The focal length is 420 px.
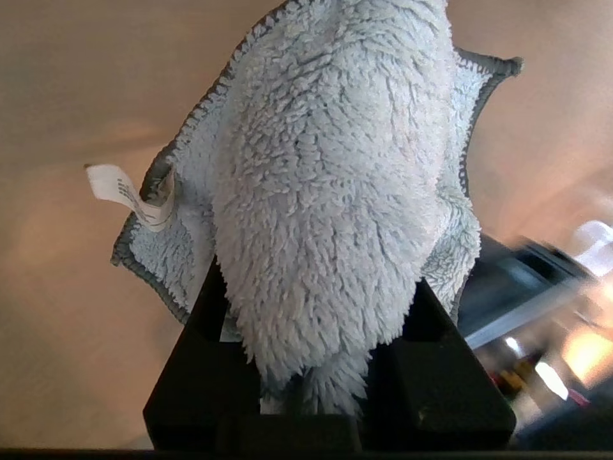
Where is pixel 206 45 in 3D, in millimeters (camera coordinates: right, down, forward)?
(-93, -169, 377)

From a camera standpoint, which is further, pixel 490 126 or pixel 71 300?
pixel 490 126

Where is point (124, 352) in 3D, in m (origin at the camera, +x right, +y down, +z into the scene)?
(-0.254, 0.170, 0.554)

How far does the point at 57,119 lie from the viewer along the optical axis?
34.5 centimetres

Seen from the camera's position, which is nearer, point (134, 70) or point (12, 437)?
point (134, 70)

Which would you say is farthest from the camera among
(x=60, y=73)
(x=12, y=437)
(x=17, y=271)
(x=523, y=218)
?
(x=523, y=218)

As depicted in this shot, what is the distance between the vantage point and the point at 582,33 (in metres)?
0.643

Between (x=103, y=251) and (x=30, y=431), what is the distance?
0.326 meters

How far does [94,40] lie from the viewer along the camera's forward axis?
0.326 meters

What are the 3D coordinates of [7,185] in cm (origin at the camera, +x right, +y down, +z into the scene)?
(-27.1, -4.1, 35.4)

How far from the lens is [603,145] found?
88.4cm

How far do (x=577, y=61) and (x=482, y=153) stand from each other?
18.8 centimetres

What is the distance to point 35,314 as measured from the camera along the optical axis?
1.464 feet

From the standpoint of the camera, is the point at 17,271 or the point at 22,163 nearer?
the point at 22,163

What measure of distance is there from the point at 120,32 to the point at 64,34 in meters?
0.043

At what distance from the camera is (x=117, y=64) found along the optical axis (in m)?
0.346

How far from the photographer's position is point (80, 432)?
601 millimetres

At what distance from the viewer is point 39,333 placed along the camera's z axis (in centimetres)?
46.4

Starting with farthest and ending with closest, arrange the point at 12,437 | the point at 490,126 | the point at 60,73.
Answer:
the point at 490,126 > the point at 12,437 > the point at 60,73

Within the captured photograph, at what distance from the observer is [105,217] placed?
42.4 cm

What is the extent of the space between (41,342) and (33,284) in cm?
9.4

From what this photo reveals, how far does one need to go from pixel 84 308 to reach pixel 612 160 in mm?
1056

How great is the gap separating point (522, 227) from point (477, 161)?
29.7 centimetres
